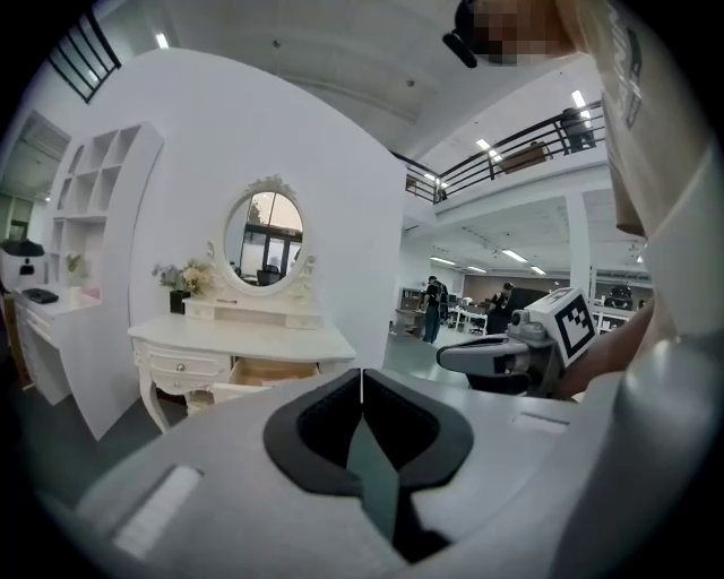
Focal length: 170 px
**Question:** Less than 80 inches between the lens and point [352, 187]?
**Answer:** yes

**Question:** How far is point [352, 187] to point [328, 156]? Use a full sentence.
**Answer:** Going straight from point [352, 187] to point [328, 156] covers 10.9 inches.

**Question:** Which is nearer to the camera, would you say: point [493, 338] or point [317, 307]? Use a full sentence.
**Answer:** Looking at point [493, 338] and point [317, 307], what sits nearer the lens is point [493, 338].

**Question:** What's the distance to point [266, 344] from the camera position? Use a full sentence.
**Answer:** The depth of point [266, 344] is 25.4 inches.

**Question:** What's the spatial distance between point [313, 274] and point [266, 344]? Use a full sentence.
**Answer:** The distance of point [313, 274] from point [266, 344] is about 20.6 inches.

